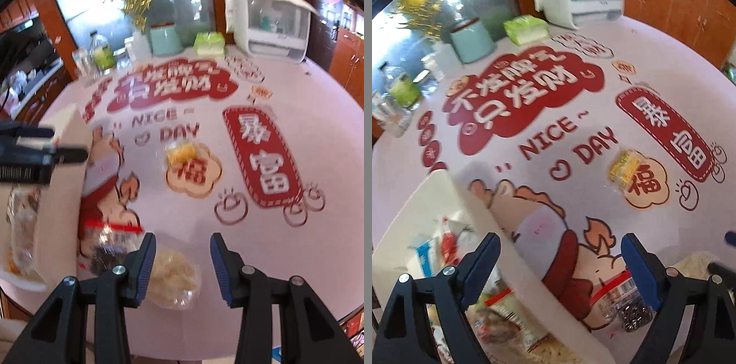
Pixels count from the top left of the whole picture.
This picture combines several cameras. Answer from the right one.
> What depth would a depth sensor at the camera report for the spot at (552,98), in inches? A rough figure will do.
About 11 inches.
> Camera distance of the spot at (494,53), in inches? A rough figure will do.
I'd say 15 inches.
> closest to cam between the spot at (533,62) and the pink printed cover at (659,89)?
The closer one is the pink printed cover at (659,89).
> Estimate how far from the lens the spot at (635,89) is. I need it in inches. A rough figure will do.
The depth is 11 inches.
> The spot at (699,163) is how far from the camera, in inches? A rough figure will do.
Around 8 inches.
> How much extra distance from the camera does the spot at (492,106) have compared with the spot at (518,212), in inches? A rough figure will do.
3 inches farther.
